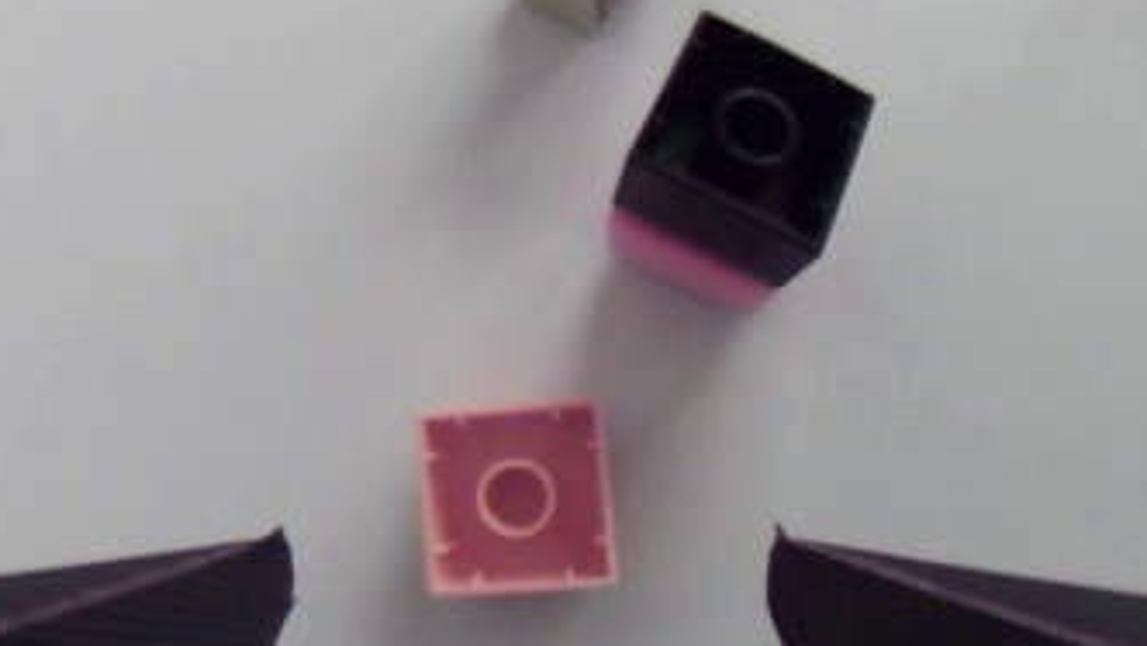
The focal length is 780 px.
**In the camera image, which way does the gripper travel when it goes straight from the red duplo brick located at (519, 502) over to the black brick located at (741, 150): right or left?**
right

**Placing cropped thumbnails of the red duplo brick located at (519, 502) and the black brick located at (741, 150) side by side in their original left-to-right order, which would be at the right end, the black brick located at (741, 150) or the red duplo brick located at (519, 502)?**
the black brick

